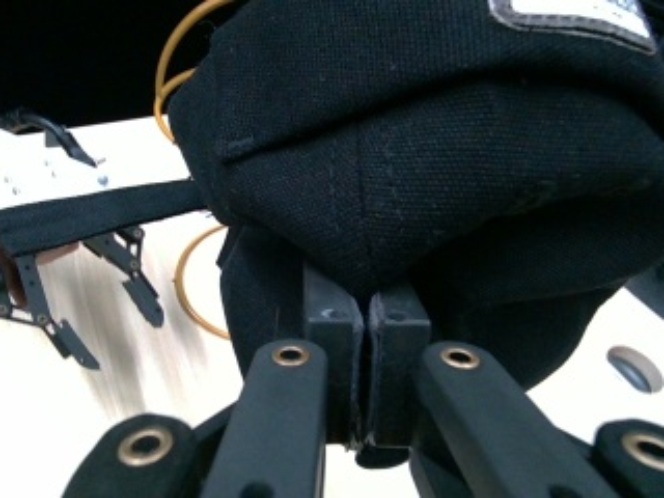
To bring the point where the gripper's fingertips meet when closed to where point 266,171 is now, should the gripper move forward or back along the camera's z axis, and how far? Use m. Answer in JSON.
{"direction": "back", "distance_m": 0.028}

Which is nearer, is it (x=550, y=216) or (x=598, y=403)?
(x=550, y=216)

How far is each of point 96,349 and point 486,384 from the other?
1.206 feet

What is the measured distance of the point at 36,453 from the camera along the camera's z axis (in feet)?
0.98

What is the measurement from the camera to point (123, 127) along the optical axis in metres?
0.57

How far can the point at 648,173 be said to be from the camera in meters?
0.08

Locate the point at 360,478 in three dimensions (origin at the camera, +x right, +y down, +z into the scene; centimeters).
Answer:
(1.9, 16.2, 32.0)

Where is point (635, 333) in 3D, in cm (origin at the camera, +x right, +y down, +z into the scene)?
(29.2, 8.1, 45.2)

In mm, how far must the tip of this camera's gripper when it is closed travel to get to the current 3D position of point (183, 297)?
321

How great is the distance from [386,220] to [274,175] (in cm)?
2.3

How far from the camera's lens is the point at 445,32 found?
0.07 meters

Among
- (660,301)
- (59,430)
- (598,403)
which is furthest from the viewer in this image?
(660,301)

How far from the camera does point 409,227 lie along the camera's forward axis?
7.6cm

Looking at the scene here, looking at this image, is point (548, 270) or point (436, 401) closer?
point (436, 401)

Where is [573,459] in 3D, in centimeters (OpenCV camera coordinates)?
(2.7, 2.4, 5.2)

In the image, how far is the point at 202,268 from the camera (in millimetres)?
431

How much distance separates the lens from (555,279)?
92 mm

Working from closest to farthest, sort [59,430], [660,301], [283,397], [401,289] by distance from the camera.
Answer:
[283,397], [401,289], [59,430], [660,301]

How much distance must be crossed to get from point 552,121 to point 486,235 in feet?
0.08

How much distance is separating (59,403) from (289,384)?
0.34 meters

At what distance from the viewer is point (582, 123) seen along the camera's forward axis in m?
0.07

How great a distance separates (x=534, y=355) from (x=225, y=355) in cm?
29.8

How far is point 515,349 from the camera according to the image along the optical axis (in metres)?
0.11

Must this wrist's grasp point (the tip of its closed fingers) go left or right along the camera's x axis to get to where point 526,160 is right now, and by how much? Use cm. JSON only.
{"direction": "right", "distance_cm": 2.9}

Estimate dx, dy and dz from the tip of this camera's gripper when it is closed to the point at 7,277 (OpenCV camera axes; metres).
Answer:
(-0.206, 0.011, 0.157)

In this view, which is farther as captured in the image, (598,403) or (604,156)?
(598,403)

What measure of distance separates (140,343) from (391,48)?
0.36 m
